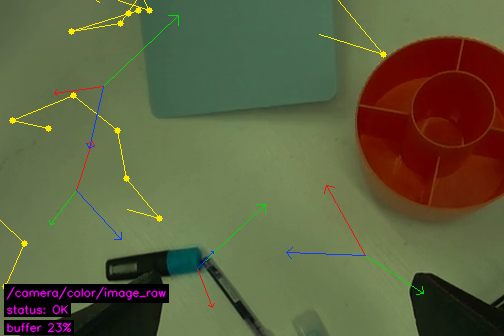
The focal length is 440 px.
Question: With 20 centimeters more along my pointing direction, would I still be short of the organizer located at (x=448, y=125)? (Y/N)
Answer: Y

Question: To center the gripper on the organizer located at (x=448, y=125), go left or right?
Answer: right

